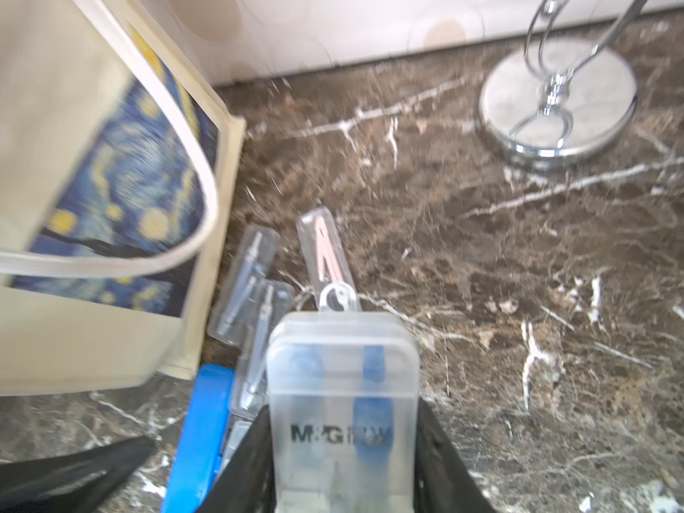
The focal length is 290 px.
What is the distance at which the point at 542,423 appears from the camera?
24.2 cm

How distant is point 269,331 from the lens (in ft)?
1.081

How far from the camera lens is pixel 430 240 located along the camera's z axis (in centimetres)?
31.5

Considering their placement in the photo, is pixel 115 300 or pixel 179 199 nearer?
pixel 115 300

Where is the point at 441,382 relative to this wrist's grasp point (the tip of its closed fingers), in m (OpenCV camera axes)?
(0.094, 0.061, 0.178)

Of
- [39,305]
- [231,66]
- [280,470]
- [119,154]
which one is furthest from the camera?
[231,66]

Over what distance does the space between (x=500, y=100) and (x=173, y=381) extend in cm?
49.6

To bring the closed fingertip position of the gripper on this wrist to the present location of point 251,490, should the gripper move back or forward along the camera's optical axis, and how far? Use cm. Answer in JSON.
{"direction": "back", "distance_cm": 2.8}

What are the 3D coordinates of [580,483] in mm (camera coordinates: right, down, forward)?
(187, 166, 226)

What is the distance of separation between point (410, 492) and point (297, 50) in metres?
0.532

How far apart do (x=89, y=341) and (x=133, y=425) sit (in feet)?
0.602

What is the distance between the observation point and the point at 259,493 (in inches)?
2.86

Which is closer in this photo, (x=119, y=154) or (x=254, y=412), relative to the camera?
(x=119, y=154)

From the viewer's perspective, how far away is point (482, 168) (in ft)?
1.054

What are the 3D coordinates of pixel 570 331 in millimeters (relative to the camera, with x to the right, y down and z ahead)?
(203, 62, 255)

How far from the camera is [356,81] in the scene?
41.3 cm

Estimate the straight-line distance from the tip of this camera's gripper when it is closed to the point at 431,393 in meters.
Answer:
0.209

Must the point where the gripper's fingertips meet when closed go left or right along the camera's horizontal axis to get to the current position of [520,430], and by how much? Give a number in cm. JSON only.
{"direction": "right", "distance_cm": 15.1}

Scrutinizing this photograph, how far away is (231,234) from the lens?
40.0 centimetres

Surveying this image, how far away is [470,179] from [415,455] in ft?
0.992

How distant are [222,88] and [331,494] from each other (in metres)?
0.587

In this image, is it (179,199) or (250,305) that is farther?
(250,305)

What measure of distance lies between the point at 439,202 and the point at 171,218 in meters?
0.286

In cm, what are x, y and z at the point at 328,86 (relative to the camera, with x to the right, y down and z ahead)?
(-2.0, -23.5, 42.6)

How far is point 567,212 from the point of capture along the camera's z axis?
0.283m

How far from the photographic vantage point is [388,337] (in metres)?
0.075

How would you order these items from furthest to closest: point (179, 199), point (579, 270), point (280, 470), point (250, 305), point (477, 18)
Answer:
point (477, 18)
point (250, 305)
point (179, 199)
point (579, 270)
point (280, 470)
